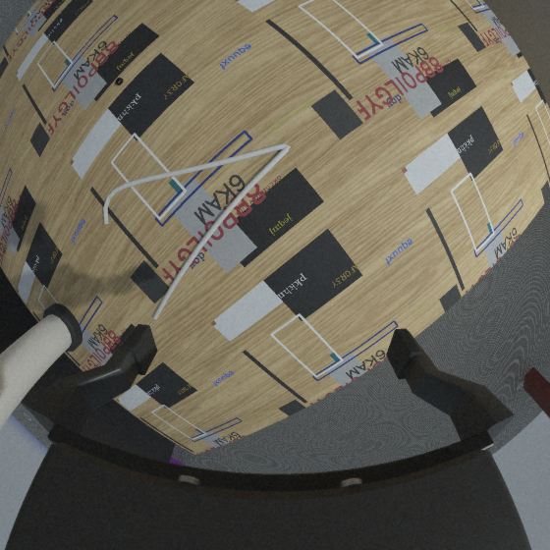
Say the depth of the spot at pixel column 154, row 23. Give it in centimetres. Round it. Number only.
17
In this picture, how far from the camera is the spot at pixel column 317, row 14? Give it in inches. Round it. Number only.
7
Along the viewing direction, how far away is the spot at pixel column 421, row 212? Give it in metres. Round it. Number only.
0.27
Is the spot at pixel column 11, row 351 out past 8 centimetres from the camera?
Yep
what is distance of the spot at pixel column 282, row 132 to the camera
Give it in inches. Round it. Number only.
9
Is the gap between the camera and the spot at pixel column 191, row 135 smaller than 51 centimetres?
Yep
